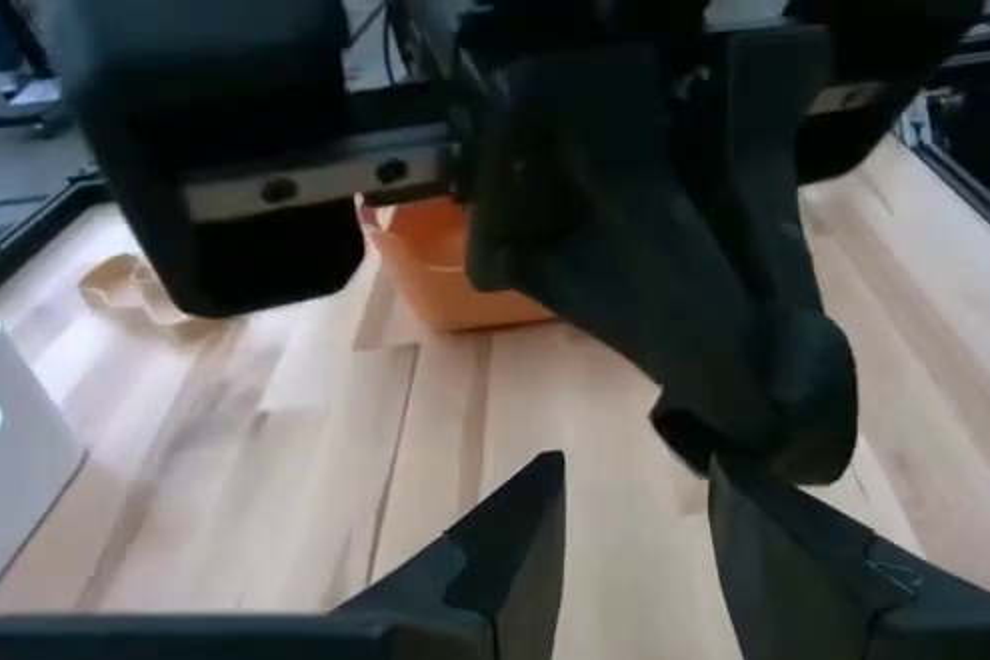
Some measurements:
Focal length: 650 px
Query: Which direction and how far sideways to align the fingertips with the white basket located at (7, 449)?
Options: 28 cm to the right | 28 cm to the left
Result: 28 cm to the left
Query: Question for the scene: gripper goes 28 cm ahead in its facing direction — is the white basket still beyond it?
Options: No | Yes
Result: No
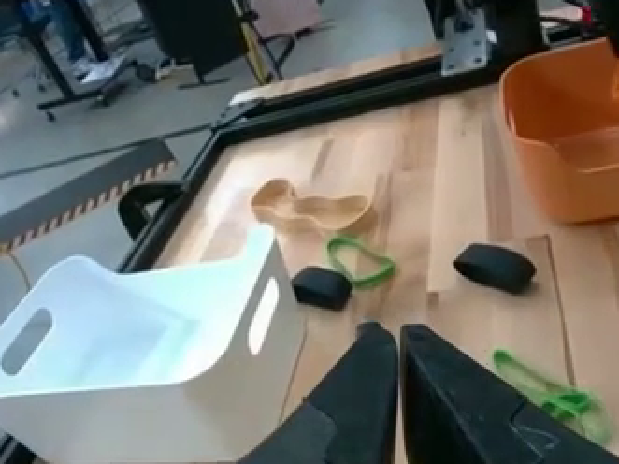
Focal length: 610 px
Query: Which direction and how far sideways to align the fingertips with the white basket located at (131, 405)?
Options: 13 cm to the right | 13 cm to the left
Result: 13 cm to the left
Query: Question for the scene: gripper goes 14 cm ahead in its facing direction — is the white basket still beyond it?
Options: No | Yes
Result: Yes
